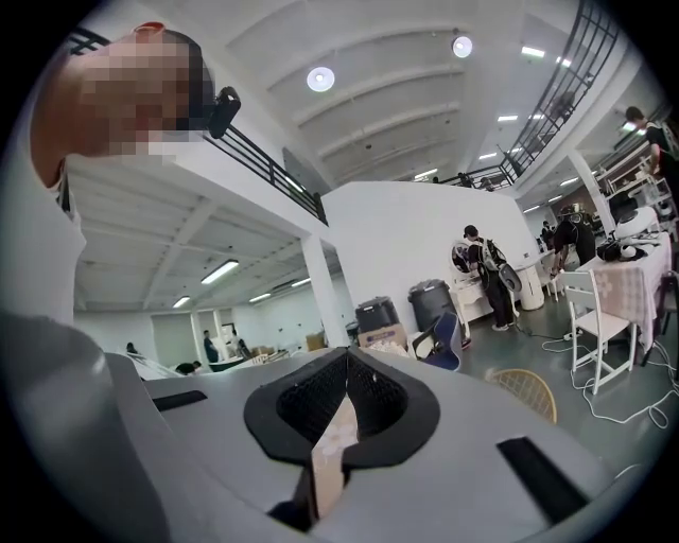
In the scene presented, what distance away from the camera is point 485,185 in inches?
151.30

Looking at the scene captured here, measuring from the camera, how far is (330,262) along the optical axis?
512.7 centimetres

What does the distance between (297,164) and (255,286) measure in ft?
13.009

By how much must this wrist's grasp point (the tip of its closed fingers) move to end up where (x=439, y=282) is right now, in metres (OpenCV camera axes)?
(1.277, 0.114, 1.859)

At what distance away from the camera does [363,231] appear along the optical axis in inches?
122.72

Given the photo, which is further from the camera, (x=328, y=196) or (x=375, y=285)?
(x=328, y=196)

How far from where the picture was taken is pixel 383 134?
4616 mm

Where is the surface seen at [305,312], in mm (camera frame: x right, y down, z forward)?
(-1417, 1498, 5488)

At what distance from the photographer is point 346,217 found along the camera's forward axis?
326.3cm

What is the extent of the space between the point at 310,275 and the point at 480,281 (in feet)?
8.755

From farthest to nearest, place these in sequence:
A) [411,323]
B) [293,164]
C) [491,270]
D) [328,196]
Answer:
[293,164] > [328,196] > [411,323] > [491,270]

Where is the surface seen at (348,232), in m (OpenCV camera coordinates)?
(0.072, -0.764, 3.216)

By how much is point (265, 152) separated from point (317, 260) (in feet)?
7.272

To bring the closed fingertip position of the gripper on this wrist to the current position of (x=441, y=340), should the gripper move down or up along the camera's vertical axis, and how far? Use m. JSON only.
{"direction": "down", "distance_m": 0.579}

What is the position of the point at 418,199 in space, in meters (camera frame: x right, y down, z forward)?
(1.440, -1.379, 2.836)

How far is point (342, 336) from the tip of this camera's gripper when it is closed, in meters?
2.206

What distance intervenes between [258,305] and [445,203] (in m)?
6.930

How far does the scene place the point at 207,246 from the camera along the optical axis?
2011mm

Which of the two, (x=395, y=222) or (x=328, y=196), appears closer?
(x=395, y=222)

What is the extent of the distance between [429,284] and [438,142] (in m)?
7.120

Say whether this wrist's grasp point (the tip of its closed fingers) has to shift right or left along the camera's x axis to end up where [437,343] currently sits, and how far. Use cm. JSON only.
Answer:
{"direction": "right", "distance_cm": 100.6}

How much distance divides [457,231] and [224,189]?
3.428 m

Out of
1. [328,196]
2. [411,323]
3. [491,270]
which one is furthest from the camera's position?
[328,196]

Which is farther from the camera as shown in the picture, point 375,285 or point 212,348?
point 212,348

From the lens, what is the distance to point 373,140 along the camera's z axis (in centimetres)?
482.1

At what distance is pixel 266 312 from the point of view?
581.0cm

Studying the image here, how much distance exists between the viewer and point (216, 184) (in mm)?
994
